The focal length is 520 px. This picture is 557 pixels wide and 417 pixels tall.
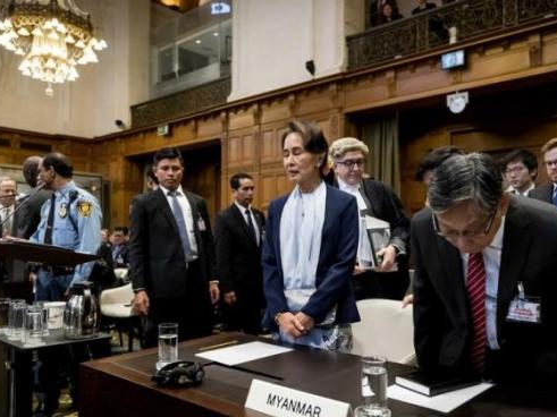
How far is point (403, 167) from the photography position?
698 centimetres

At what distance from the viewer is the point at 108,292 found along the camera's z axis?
14.2 ft

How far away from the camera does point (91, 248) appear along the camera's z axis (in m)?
3.06

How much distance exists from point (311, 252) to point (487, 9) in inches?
192

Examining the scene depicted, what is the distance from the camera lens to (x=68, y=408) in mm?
3017

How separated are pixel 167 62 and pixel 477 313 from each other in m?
10.4

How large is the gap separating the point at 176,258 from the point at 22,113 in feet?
29.2

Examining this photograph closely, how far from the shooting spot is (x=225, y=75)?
9.13m

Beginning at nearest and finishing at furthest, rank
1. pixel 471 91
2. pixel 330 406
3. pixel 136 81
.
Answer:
pixel 330 406
pixel 471 91
pixel 136 81

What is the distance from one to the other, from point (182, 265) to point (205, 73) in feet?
24.6

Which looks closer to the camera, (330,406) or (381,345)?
(330,406)

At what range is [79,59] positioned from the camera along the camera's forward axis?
7.38 m

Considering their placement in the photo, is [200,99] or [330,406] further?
[200,99]

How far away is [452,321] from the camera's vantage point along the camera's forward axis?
4.04ft

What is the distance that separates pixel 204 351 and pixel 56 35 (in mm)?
6279

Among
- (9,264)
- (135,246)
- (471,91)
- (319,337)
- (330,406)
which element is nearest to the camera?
(330,406)

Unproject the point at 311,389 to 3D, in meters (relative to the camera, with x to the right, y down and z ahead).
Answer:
(0.07, 0.41, 1.16)

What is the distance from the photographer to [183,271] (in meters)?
2.85

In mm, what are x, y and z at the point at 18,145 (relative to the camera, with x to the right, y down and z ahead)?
(-4963, -1205, 10094)

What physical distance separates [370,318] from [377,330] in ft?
0.17

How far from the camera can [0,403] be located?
221 cm

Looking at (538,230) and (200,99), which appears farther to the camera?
(200,99)

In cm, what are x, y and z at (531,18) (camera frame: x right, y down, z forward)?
(256, -193, 516)
